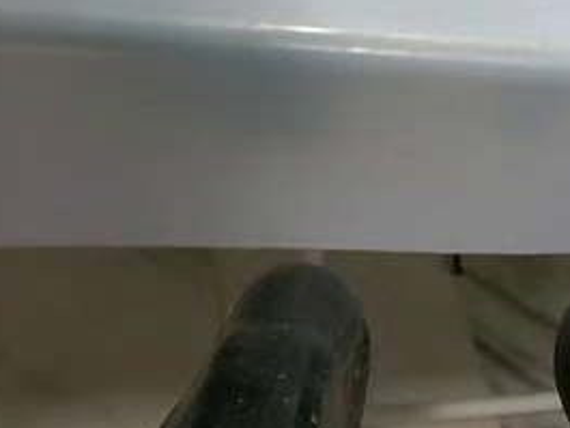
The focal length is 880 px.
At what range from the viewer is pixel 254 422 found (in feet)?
0.215

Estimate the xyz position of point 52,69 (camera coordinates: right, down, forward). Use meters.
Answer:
(-0.031, -0.020, 0.125)

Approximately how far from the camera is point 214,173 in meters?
0.136

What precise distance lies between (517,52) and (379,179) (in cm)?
3.0

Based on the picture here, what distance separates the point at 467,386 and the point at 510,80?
87.3cm

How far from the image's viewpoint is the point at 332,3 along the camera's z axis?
0.143m

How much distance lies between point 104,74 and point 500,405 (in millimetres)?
883

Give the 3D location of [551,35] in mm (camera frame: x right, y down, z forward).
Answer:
(45, -30, 144)

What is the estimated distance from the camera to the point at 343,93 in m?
0.133

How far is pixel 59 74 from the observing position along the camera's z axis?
0.125m

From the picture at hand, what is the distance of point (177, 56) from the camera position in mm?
126

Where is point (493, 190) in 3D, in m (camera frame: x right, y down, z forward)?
(0.035, -0.004, 0.145)

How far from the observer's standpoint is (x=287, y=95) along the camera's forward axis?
13.2 centimetres

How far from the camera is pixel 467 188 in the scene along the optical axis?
14.4 centimetres

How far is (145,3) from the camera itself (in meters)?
0.133

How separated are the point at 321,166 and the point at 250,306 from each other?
0.057 m

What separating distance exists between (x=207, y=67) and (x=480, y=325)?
95.2 cm
